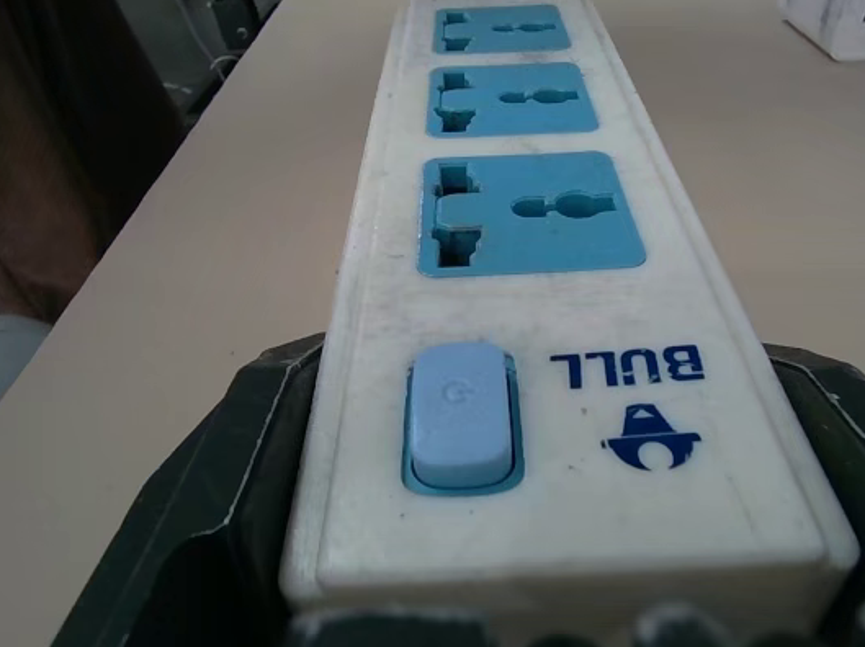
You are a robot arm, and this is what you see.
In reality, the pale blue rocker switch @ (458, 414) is 11 mm wide.
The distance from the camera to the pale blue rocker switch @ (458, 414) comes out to 66 mm.
